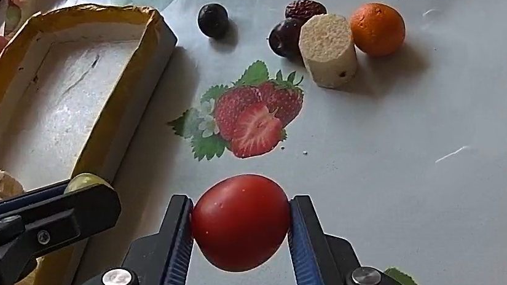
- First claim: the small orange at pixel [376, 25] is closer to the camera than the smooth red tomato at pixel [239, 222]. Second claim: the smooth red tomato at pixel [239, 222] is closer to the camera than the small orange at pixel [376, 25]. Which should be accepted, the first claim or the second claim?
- the second claim
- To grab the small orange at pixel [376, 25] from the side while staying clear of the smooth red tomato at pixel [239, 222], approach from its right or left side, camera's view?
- right
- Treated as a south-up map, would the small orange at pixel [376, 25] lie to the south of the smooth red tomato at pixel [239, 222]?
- yes
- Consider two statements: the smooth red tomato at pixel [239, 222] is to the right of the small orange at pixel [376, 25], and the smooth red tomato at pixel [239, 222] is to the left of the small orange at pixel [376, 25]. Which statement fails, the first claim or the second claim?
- the first claim
